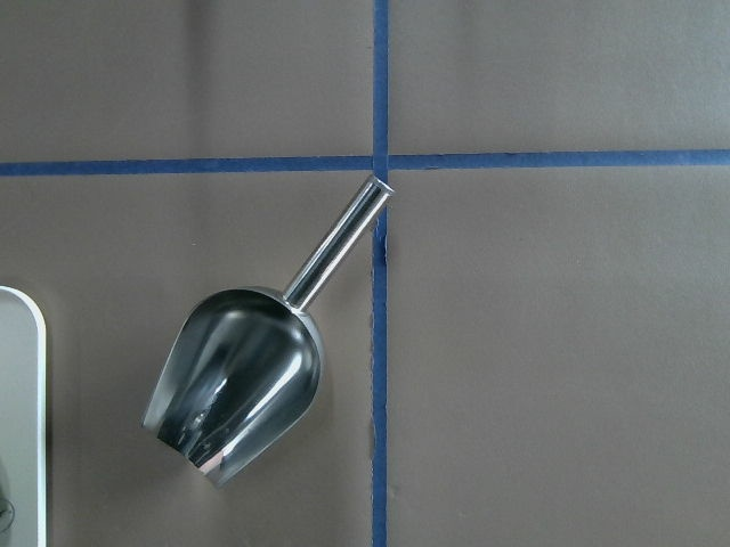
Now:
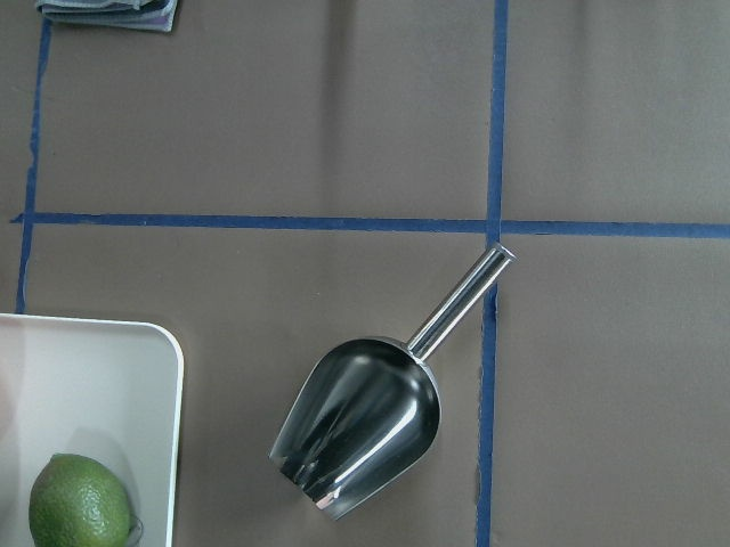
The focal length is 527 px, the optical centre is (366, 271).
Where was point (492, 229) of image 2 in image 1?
[379, 165]
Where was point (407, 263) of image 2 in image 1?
[290, 206]
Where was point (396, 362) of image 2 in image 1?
[274, 313]
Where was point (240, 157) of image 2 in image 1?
[97, 93]
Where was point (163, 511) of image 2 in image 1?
[35, 490]
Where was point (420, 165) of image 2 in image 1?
[299, 96]
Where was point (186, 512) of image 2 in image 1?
[61, 490]
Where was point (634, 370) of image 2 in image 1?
[529, 309]
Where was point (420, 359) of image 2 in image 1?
[298, 309]
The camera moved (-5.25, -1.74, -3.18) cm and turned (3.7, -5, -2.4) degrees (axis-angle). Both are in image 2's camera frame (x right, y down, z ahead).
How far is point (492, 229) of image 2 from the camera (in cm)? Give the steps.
In image 1: (379, 165)
Lens distortion: small
Without the rotation = (379, 165) rotated by (-3.7, 5, 2.4) degrees = (429, 201)
Disparity in x = 429 - 492 = -63 px
Pixels from centre = 429 - 366 = 63 px
Depth = (focal length * move right - pixels from centre * move ahead) / disparity = (527 * (-5.25) - 63 * (-3.18)) / (-63) = (-2766.75 - (-200.34)) / (-63) = -2566.41 / (-63) = 40.7 cm
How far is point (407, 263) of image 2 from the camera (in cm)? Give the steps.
In image 1: (290, 206)
Lens distortion: small
Without the rotation = (290, 206) rotated by (-3.7, 5, 2.4) degrees = (339, 239)
Disparity in x = 339 - 407 = -68 px
Pixels from centre = 339 - 366 = -27 px
Depth = (focal length * move right - pixels from centre * move ahead) / disparity = (527 * (-5.25) - (-27) * (-3.18)) / (-68) = (-2766.75 - 85.86) / (-68) = -2852.61 / (-68) = 42.0 cm
